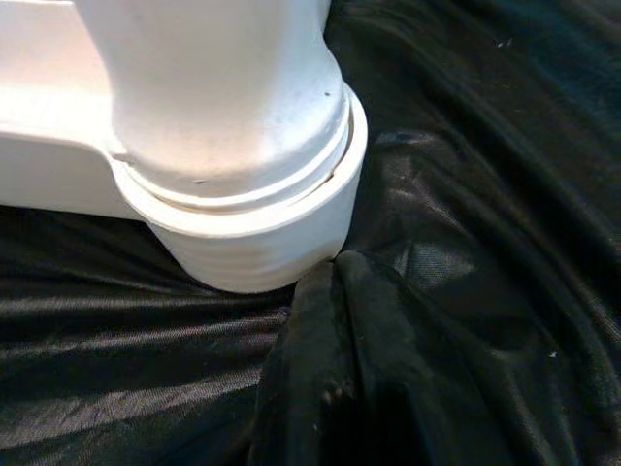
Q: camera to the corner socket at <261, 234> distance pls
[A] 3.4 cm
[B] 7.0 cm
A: [B]
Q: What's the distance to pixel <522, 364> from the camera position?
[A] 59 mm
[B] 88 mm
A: [B]
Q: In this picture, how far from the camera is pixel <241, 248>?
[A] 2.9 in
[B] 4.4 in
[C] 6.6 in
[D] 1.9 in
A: [A]
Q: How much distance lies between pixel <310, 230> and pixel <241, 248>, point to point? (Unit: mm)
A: 14 mm.
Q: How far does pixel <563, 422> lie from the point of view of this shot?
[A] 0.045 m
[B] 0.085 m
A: [B]
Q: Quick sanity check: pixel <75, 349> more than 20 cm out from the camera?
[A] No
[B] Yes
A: [A]
